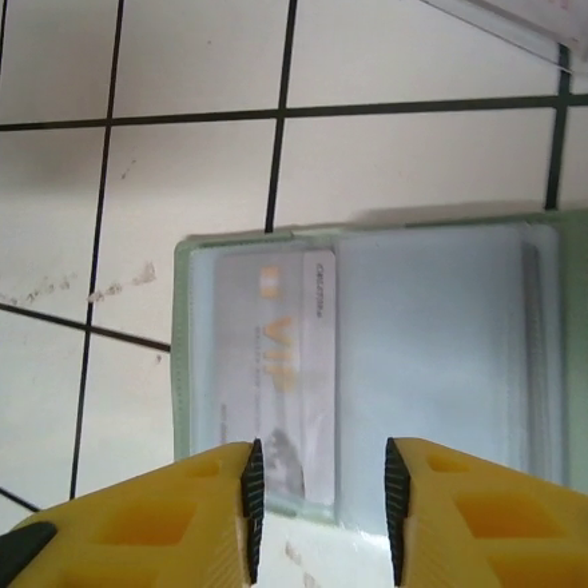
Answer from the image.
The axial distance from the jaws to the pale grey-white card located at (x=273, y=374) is 9.0 centimetres.
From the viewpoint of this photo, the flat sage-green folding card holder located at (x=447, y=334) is 17.0 centimetres away.
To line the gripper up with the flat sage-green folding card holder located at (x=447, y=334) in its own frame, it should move 4.1 centimetres to the right and 2.1 centimetres down.
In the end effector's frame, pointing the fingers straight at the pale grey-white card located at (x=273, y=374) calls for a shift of 1.7 centimetres to the left and 4.8 centimetres down.
